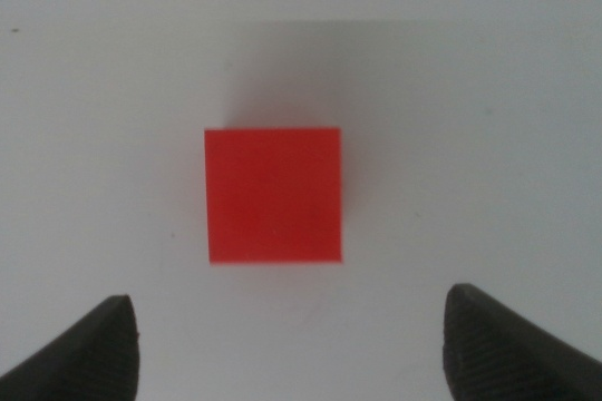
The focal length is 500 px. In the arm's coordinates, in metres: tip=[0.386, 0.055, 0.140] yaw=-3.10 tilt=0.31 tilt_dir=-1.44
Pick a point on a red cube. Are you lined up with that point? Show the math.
Red cube: pixel (274, 195)
Going straight down, the gripper lands at: (299, 270)
Error right in the picture ~ -0.007 m
Error up in the picture ~ 0.027 m
Picture right, in the arm's axes = (cos(yaw), sin(yaw)) = (cos(-3.10), sin(-3.10)) = (-0.999, -0.042)
Picture up, in the arm's axes = (-sin(yaw), cos(yaw)) = (0.042, -0.999)
Move = error right * picture right + error up * picture up = -0.007 * (-0.999, -0.042) + 0.027 * (0.042, -0.999) = (0.008, -0.027) m
New position = tip + move = (0.386, 0.055) + (0.008, -0.027) = (0.394, 0.028) m
Length of the move = sqrt(0.008**2 + (-0.027)**2) = 0.028 m
Lined up (within 0.02 m)? 0.028 >= 0.02, so no
